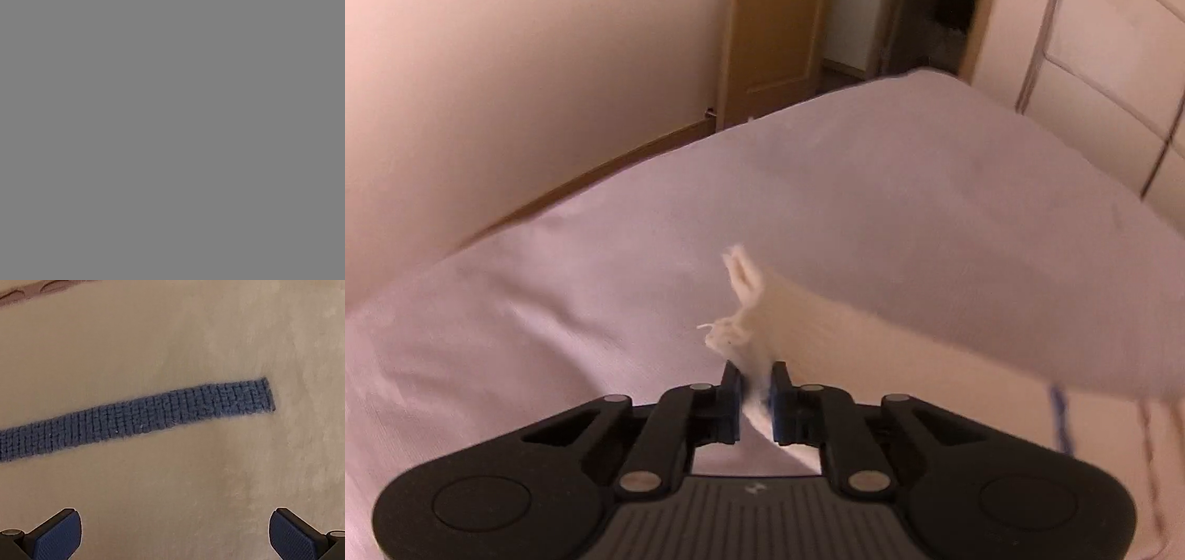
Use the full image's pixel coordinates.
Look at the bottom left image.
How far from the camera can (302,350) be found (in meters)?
0.19

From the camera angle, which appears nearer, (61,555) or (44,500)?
(61,555)

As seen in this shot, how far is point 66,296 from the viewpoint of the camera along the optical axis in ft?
0.71

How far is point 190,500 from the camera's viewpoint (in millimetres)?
174

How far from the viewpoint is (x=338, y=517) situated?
0.16m

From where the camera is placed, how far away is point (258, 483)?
0.566 ft

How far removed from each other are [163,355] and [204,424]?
4.8cm

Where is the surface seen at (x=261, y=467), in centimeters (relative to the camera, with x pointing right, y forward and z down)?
(4.6, 17.5, 2.4)

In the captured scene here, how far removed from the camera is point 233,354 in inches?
7.66

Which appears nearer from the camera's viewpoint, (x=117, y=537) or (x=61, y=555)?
(x=61, y=555)

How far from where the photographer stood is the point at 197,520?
0.560 ft

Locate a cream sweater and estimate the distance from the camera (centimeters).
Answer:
(176,318), 20.4 centimeters

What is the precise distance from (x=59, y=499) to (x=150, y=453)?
0.185ft

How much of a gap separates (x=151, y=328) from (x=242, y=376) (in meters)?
0.06

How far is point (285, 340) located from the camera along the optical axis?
0.19m

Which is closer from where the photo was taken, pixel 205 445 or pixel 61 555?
pixel 61 555

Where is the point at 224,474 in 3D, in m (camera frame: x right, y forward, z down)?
(0.027, 0.176, 0.028)

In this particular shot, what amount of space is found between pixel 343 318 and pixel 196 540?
0.529ft
